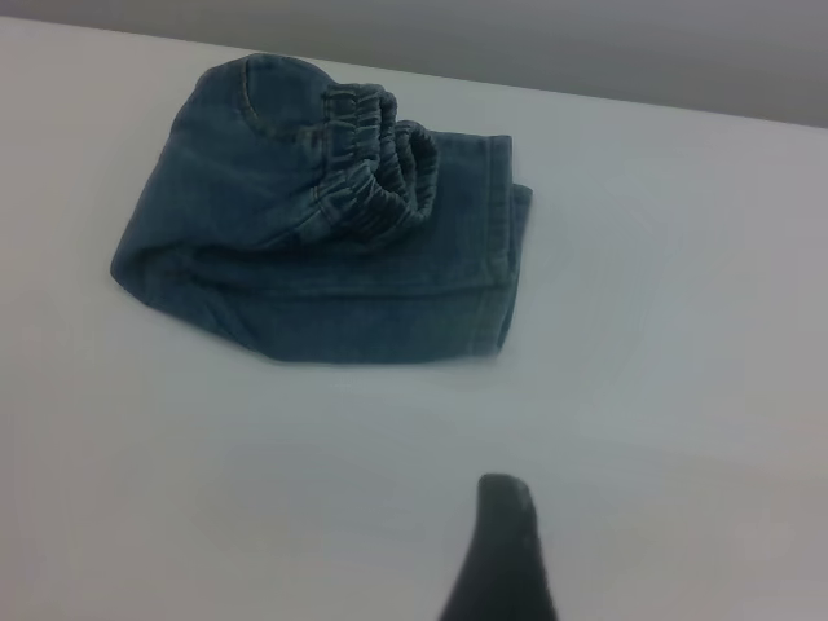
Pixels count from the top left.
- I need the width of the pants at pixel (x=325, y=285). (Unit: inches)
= 11.7
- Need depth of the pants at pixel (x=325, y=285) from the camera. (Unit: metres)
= 0.579
